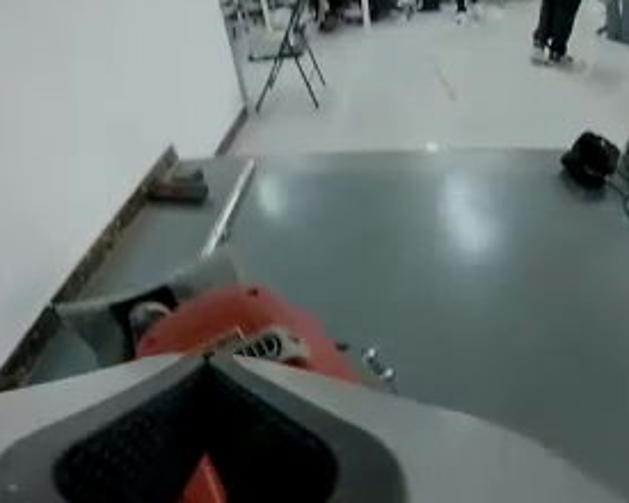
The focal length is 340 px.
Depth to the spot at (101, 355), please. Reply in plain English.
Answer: Measured from the camera, the spot at (101, 355) is 465 mm away.
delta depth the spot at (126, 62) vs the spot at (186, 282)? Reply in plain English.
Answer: Relative to the spot at (186, 282), the spot at (126, 62) is further back by 578 mm.
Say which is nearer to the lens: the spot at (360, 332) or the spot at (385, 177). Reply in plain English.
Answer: Of the spot at (360, 332) and the spot at (385, 177), the one in front from the camera's view is the spot at (360, 332).
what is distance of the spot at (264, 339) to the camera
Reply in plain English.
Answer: The distance from the camera to the spot at (264, 339) is 306 mm.
